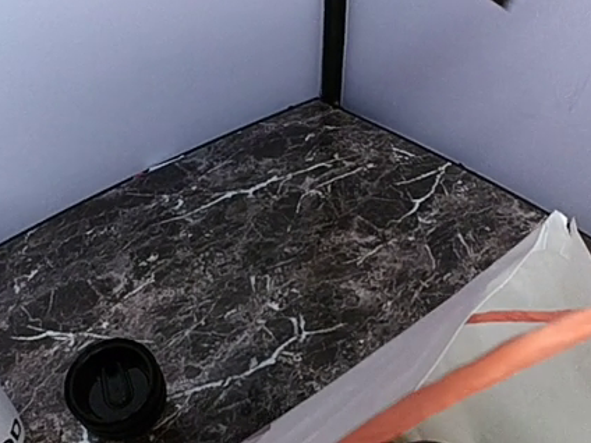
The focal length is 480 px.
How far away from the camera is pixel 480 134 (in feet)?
2.431

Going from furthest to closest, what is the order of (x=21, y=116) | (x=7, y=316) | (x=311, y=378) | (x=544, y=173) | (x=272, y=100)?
(x=272, y=100) → (x=544, y=173) → (x=21, y=116) → (x=7, y=316) → (x=311, y=378)

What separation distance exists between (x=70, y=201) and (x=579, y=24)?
0.764 meters

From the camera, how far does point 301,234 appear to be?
588mm

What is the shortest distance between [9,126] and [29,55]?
0.316ft

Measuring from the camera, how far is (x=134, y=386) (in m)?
0.390

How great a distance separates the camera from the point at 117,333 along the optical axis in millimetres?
468

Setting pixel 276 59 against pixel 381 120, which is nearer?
pixel 276 59

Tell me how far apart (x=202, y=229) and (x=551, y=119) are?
523 mm

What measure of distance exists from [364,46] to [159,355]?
0.661 meters

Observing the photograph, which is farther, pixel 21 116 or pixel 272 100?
pixel 272 100

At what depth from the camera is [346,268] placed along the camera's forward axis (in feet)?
1.787

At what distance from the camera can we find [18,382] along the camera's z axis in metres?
0.412

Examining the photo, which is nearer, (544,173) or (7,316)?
(7,316)

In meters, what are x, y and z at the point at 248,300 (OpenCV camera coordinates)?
(-0.050, 0.084, 0.507)

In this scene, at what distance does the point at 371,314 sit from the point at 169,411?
22.8 centimetres

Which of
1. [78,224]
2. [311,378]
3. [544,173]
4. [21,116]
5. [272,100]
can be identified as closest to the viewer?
[311,378]

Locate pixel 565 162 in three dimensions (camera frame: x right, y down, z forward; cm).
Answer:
(40.6, -9.2, 64.0)

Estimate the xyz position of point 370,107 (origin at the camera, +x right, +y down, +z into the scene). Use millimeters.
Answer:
(144, -221, 905)

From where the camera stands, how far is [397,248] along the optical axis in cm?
56.8

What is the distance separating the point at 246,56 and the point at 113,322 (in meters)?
0.491

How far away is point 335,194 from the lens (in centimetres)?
65.3

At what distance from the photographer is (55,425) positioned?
14.93 inches
